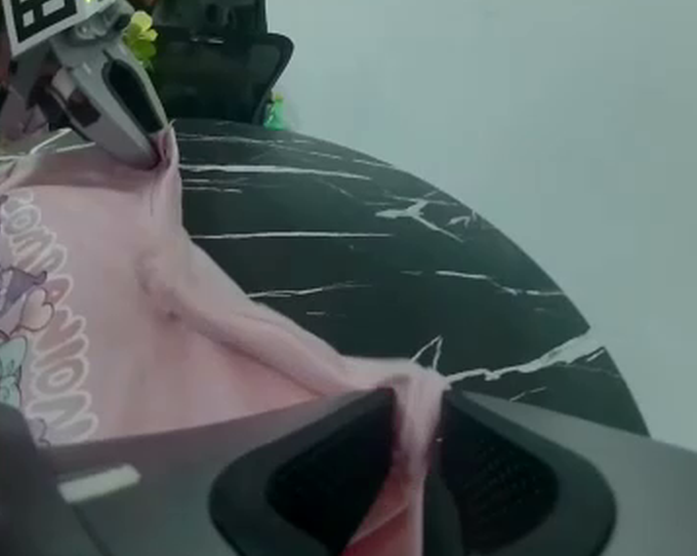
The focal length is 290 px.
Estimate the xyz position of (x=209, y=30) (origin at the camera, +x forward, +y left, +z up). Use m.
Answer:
(0.642, 0.418, 0.647)

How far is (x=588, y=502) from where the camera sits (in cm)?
3.6

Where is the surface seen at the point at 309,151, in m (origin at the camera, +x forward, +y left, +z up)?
(0.426, 0.064, 0.188)

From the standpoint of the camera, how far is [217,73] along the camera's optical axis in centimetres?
79.0

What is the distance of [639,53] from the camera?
242 millimetres

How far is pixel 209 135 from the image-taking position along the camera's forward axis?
41.6 centimetres

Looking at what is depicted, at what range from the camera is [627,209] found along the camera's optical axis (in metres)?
0.343

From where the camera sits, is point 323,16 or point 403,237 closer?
point 403,237

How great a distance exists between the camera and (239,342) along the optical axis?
5.52 inches

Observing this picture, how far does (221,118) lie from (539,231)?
43.16 inches

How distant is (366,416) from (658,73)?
1.975 feet

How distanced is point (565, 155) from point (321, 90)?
104.5cm

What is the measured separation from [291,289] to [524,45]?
24.86 inches

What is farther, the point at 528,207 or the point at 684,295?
the point at 528,207

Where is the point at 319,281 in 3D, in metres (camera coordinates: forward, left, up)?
(0.210, 0.021, -0.003)

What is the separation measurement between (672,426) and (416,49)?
3.522ft

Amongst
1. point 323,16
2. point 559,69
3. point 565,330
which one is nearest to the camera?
point 565,330

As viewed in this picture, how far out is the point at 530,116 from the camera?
44.9cm

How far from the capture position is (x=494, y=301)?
0.706 ft

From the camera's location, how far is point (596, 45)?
0.296 meters

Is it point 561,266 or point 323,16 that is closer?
point 561,266

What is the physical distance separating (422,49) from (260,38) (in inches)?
18.76

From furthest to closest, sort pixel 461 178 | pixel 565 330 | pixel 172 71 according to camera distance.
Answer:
1. pixel 172 71
2. pixel 461 178
3. pixel 565 330
